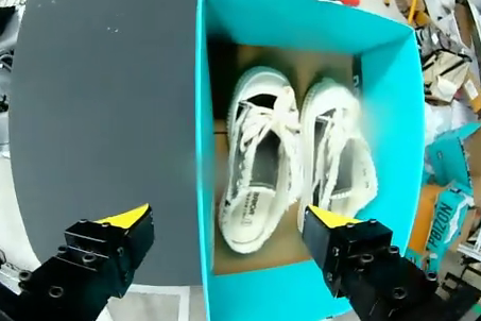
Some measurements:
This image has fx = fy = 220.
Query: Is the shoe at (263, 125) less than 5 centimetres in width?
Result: no
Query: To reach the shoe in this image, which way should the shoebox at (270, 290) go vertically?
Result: up
